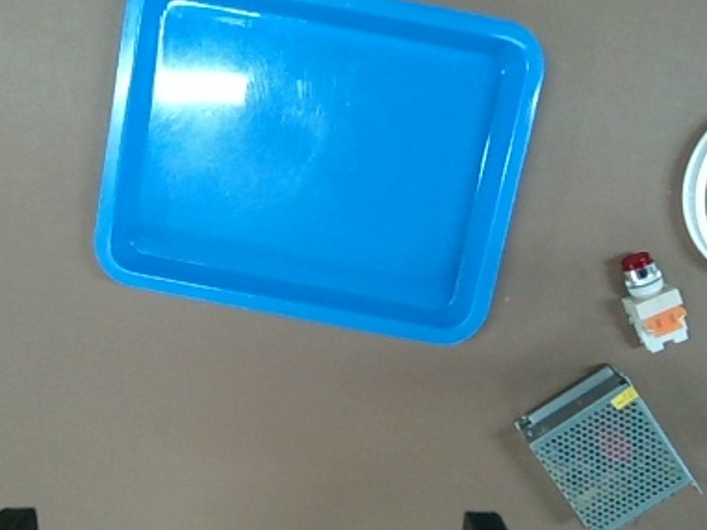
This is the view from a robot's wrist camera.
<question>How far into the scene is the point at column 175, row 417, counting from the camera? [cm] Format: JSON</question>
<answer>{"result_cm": 63.6}</answer>
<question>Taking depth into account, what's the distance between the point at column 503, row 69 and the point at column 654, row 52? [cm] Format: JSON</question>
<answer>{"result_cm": 12.4}</answer>
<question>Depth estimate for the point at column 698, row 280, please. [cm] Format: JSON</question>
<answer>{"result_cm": 64.1}</answer>
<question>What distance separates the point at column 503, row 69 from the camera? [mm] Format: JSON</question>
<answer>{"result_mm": 597}</answer>
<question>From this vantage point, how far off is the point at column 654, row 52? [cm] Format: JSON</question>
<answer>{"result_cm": 60.8}</answer>
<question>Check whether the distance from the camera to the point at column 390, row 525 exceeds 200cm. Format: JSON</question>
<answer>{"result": false}</answer>
